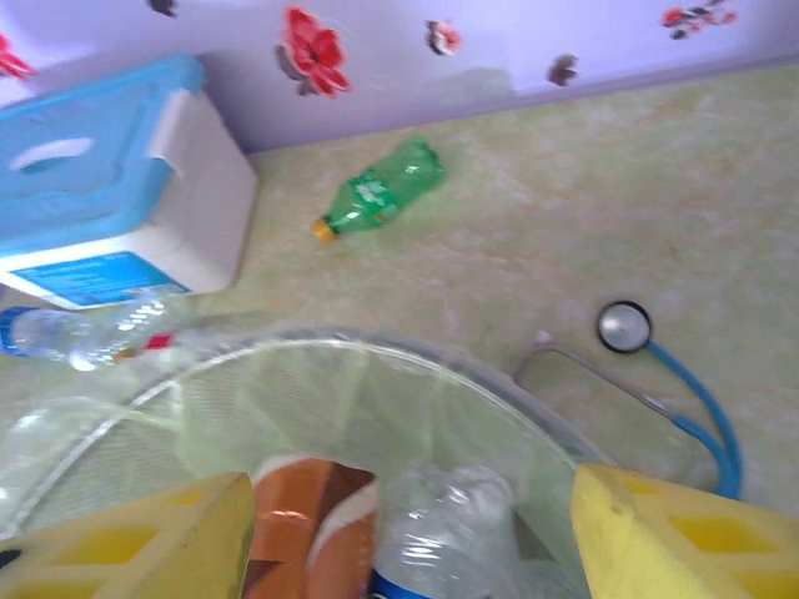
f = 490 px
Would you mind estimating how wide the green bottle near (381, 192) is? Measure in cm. 6.1 centimetres or so.
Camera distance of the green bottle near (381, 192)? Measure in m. 0.523 metres.
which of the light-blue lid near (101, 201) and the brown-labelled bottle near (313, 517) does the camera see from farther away The farther one is the light-blue lid.
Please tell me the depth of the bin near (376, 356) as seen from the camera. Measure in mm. Roughly 175 millimetres from the viewpoint.
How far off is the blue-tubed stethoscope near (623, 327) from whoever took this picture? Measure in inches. It's 16.2 inches away.
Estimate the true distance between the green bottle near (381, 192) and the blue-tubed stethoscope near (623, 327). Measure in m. About 0.276 metres.
